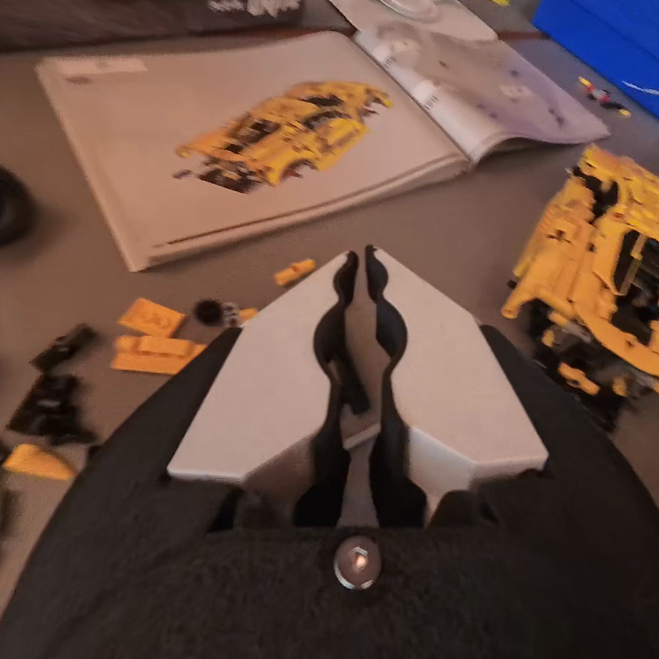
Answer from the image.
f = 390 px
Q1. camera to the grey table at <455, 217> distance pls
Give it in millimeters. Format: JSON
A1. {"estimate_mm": 287}

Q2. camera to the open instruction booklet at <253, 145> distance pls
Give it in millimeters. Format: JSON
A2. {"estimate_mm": 274}

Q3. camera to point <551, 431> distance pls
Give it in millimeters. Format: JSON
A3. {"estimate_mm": 69}

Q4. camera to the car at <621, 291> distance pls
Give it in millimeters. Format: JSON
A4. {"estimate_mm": 201}

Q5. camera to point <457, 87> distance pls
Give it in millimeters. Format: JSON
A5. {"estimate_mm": 344}

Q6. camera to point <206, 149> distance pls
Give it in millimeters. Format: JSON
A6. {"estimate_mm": 262}

